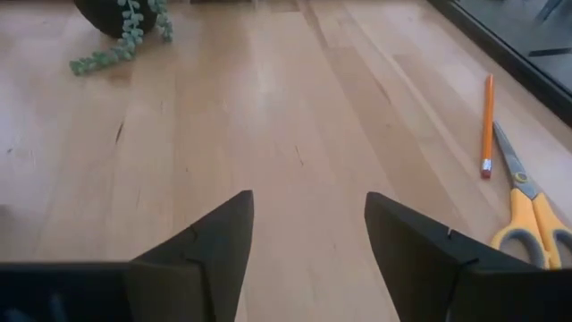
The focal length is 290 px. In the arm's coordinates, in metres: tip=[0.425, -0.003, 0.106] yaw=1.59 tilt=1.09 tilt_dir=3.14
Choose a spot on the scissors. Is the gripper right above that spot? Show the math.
Scissors: pixel (534, 227)
Going straight down, the gripper lands at: (293, 302)
Gap right in the picture ≈ 0.194 m
Gap up in the picture ≈ 0.057 m
Picture right, in the arm's axes = (cos(yaw), sin(yaw)) = (cos(1.59), sin(1.59)) = (-0.019, 1.000)
Picture up, in the arm's axes = (-sin(yaw), cos(yaw)) = (-1.000, -0.019)
Move = gap right · picture right + gap up · picture up = 0.194 · (-0.019, 1.000) + 0.057 · (-1.000, -0.019) = (-0.061, 0.193) m
Goal = tip + move = (0.425, -0.003) + (-0.061, 0.193) = (0.364, 0.190) m
Length of the move = √((-0.061)² + 0.193²) = 0.202 m
Lined up (within 0.02 m)? 0.202 ≥ 0.02, so no
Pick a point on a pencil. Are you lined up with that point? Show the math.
Pencil: pixel (489, 92)
Going straight down, the gripper lands at: (293, 302)
Gap right in the picture ≈ 0.242 m
Gap up in the picture ≈ 0.239 m
Picture right, in the arm's axes = (cos(yaw), sin(yaw)) = (cos(1.59), sin(1.59)) = (-0.019, 1.000)
Picture up, in the arm's axes = (-sin(yaw), cos(yaw)) = (-1.000, -0.019)
Move = gap right · picture right + gap up · picture up = 0.242 · (-0.019, 1.000) + 0.239 · (-1.000, -0.019) = (-0.244, 0.237) m
Goal = tip + move = (0.425, -0.003) + (-0.244, 0.237) = (0.181, 0.234) m
Length of the move = √((-0.244)² + 0.237²) = 0.340 m
Lined up (within 0.02 m)? 0.340 ≥ 0.02, so no
